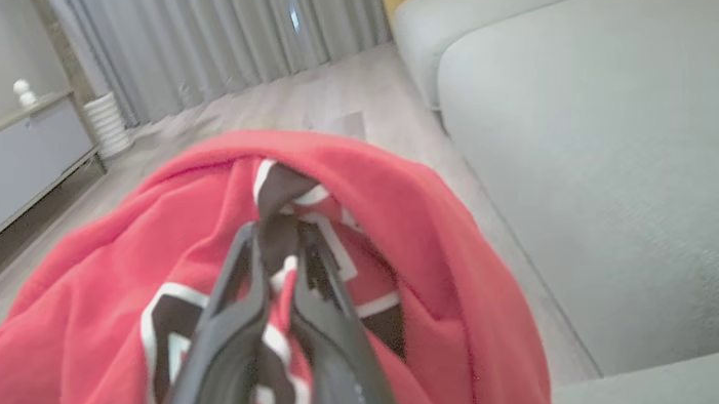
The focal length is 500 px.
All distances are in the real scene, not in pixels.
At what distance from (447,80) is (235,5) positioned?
2.486m

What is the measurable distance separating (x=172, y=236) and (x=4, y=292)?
1.926 metres

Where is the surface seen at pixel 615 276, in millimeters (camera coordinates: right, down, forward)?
(259, 76, 558)

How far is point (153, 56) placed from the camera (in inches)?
134.19

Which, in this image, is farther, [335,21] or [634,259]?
[335,21]

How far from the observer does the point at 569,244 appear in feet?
2.171

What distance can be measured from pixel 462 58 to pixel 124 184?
5.854ft

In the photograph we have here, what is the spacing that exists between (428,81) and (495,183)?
2.403 ft

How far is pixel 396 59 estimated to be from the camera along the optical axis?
292.6 cm

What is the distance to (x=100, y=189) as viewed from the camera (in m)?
2.370

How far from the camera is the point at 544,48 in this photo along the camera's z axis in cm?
104.2

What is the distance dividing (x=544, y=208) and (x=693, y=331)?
0.271 metres

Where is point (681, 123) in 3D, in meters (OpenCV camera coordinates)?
(0.368, -0.091, 0.634)

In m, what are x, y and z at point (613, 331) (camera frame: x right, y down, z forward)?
(0.271, 0.140, 0.586)

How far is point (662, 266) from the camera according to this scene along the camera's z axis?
19.88 inches

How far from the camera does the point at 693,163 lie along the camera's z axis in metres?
0.567

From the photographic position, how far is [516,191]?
2.807 ft

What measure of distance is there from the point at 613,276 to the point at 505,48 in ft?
2.349

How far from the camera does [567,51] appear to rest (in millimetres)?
974
